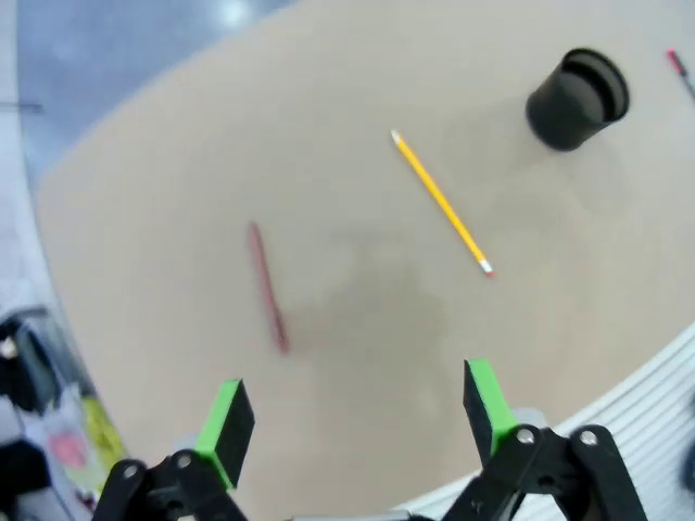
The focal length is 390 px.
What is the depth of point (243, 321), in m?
0.413
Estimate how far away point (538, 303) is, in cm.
39.3
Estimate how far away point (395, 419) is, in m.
0.402
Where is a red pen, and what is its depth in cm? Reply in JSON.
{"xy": [266, 284], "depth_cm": 40.7}
